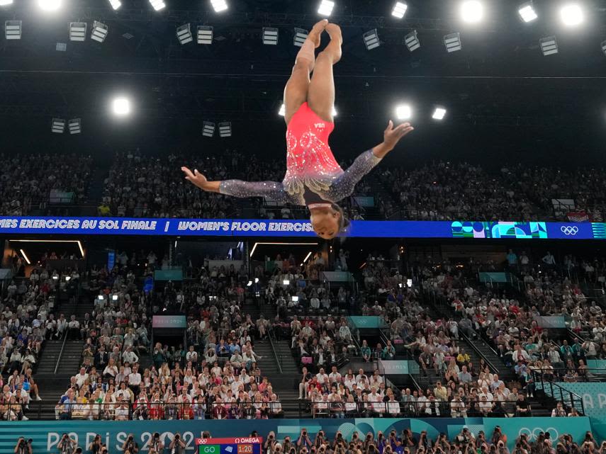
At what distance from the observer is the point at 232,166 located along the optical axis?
96.0 feet

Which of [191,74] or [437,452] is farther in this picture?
[191,74]

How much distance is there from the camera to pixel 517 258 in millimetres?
26927

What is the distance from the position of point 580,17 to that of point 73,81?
1756 cm

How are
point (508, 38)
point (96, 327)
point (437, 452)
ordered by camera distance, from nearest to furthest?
point (437, 452) → point (96, 327) → point (508, 38)

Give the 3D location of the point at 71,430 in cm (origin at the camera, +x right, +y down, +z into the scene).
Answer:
(-489, 432, 1352)

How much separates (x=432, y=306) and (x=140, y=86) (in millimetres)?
13918

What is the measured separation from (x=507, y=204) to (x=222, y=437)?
17.2m

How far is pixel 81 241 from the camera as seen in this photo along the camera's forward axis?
26847mm

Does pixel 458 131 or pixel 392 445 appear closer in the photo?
pixel 392 445

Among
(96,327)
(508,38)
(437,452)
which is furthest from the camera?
(508,38)

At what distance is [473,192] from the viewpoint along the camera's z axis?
1091 inches

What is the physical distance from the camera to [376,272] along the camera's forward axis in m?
24.0

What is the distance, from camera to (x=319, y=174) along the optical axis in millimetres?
5358

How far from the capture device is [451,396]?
15.7m

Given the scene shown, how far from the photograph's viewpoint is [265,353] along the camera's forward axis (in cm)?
1869

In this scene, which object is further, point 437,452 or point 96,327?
point 96,327

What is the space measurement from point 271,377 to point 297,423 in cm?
345

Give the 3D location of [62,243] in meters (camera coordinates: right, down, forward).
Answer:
(-10.32, 0.70, 27.44)

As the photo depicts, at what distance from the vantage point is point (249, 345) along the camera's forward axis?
17.5 m

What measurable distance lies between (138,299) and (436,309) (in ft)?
33.3

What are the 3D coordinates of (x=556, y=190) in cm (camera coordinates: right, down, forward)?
(1139, -163, 2841)

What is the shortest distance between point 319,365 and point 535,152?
64.0 feet
